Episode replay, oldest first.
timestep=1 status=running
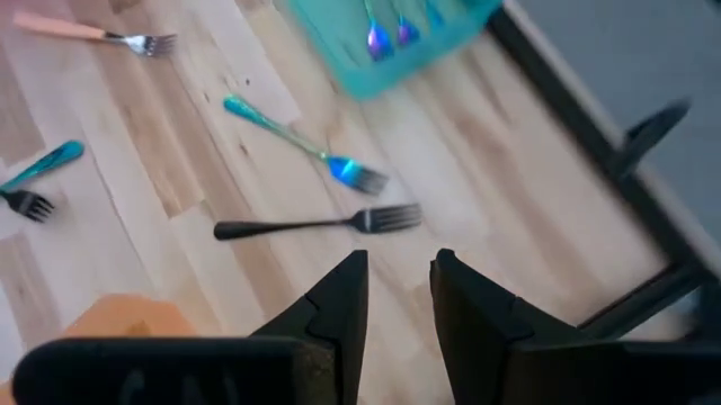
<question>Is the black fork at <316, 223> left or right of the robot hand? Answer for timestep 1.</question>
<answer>left</answer>
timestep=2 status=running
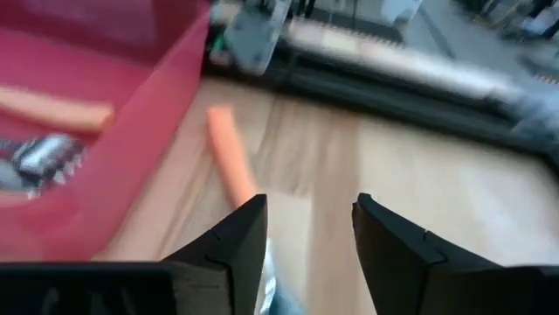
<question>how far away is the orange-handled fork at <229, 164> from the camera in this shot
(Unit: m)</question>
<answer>0.192</answer>
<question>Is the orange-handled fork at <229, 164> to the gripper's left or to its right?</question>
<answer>left</answer>
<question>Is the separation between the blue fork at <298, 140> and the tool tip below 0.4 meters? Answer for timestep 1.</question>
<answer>Yes.</answer>
